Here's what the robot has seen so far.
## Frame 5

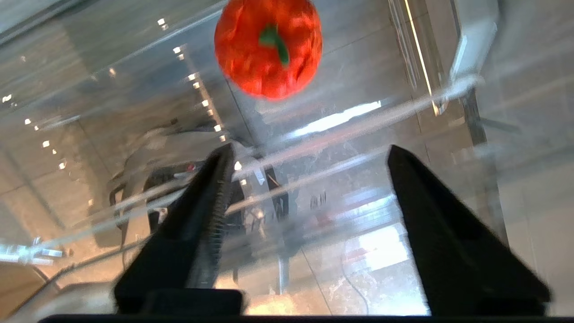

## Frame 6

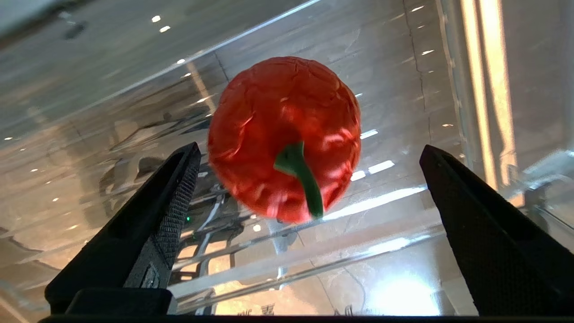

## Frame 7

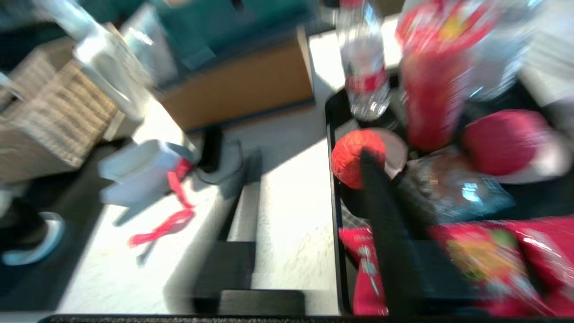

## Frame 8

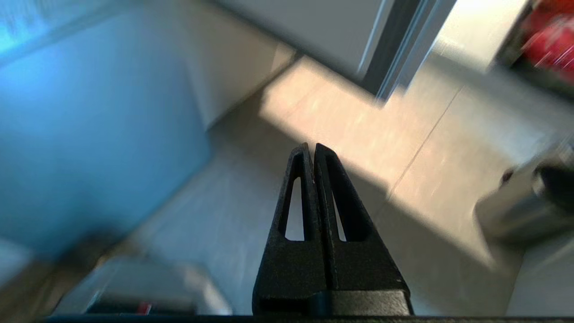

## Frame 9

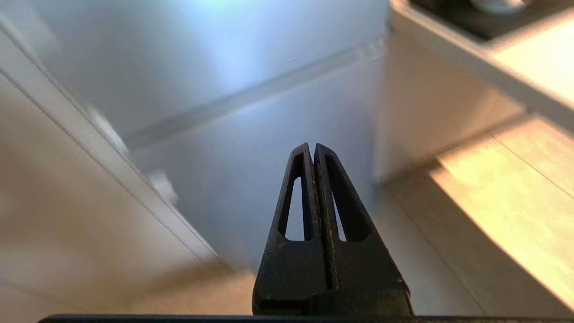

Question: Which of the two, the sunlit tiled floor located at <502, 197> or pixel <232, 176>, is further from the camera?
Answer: sunlit tiled floor located at <502, 197>

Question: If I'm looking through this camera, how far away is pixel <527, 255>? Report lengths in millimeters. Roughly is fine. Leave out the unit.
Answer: 1070

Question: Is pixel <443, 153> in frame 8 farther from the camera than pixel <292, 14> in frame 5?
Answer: Yes

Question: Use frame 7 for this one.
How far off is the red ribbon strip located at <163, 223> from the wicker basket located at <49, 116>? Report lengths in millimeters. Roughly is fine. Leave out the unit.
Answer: 380

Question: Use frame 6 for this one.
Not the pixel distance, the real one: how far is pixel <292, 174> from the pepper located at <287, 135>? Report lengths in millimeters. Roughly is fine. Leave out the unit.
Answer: 15

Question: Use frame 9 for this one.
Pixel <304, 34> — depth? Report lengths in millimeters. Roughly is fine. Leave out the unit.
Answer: 586

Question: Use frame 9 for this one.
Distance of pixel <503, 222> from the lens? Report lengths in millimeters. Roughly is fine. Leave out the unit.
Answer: 1171

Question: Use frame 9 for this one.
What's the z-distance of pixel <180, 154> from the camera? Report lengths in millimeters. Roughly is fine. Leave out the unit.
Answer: 656

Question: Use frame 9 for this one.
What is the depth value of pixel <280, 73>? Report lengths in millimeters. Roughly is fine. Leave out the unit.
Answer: 624

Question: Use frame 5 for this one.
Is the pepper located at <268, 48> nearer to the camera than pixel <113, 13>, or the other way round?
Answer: pepper located at <268, 48>

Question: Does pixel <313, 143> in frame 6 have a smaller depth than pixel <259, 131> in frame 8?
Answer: Yes

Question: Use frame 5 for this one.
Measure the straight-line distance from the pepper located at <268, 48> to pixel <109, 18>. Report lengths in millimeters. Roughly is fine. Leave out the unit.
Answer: 222

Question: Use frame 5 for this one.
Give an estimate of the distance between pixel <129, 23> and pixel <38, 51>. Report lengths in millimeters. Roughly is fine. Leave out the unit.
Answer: 104

